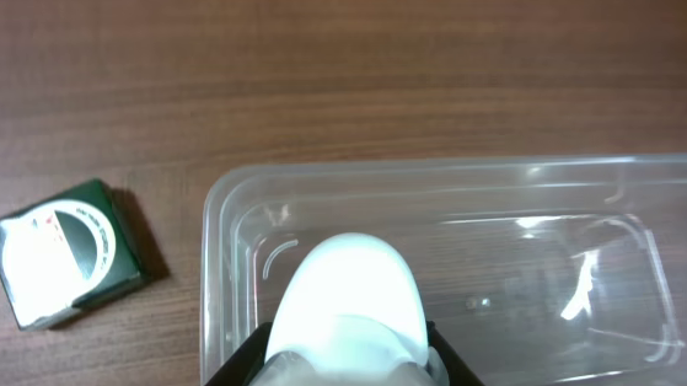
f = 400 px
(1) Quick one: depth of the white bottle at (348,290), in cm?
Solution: 7.5 centimeters.
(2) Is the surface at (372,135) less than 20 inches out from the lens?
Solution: Yes.
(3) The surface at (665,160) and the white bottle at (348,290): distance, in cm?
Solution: 20.8 centimeters.
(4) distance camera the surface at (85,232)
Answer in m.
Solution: 0.221 meters.
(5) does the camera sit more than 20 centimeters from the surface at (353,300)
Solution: No.
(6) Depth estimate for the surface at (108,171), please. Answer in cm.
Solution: 25.8 centimeters.
